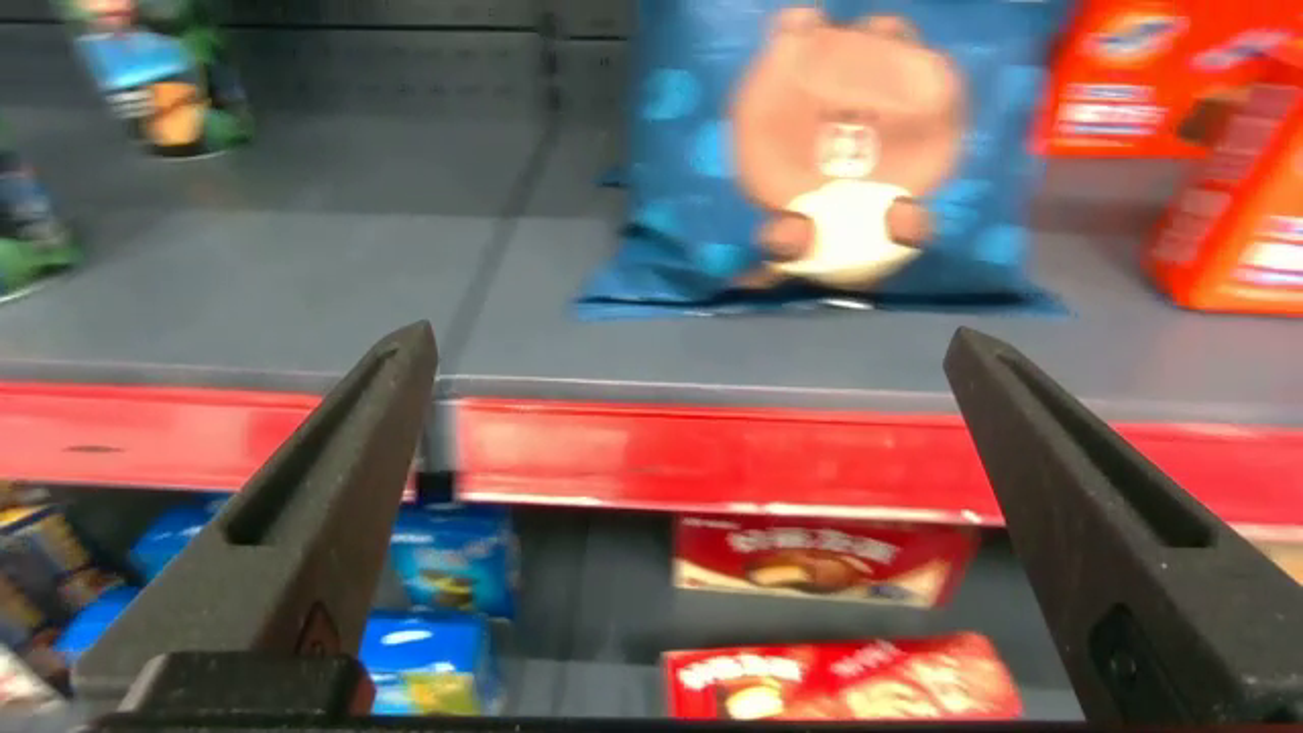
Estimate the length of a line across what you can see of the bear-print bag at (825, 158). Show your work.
Real span ~ 15.9 cm
Edges: (630, 158), (1037, 158)
Span in pixels = 1037 - 630 = 407 px
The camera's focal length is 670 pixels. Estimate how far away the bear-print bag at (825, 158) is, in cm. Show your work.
Depth = focal length * real span / span in pixels = 670 * 15.9 / 407 = 26.2 cm
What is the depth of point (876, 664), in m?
0.492
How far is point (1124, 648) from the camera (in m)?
0.075
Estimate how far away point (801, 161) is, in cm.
24.5
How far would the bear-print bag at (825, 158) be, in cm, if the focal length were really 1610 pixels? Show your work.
Depth = focal length * real span / span in pixels = 1610 * 15.9 / 407 = 62.9 cm
